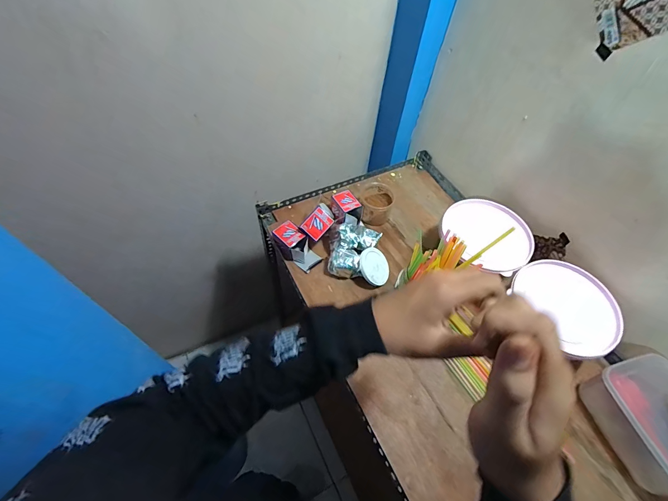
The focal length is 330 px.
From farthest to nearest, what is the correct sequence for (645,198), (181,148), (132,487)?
(181,148), (645,198), (132,487)

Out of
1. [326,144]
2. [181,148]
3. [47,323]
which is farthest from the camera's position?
[326,144]

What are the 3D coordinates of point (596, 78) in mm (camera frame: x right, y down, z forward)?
(429, -281, 531)

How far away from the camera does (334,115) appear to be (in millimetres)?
893

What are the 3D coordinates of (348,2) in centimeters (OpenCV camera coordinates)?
(3.2, -54.7, 71.8)

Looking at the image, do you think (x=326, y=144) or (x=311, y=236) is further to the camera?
(x=326, y=144)

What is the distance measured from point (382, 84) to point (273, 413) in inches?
51.62

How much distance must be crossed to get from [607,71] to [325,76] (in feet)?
1.854

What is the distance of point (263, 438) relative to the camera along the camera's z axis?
4.498 ft

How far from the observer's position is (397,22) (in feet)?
2.575

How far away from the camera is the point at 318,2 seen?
0.702m

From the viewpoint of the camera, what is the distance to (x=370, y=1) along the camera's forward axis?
73.0cm

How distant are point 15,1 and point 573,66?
0.886m

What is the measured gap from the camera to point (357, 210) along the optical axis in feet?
2.670

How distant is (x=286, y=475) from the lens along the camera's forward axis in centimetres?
133.4

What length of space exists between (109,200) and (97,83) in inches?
11.76

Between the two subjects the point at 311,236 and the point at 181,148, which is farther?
the point at 181,148

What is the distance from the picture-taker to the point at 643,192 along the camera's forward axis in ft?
1.770

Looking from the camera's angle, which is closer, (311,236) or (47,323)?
(47,323)

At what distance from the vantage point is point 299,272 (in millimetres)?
747

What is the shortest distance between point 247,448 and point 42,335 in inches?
47.39

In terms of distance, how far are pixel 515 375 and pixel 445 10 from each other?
0.804 meters

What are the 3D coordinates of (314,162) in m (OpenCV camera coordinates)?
(-0.059, -0.265, 0.983)
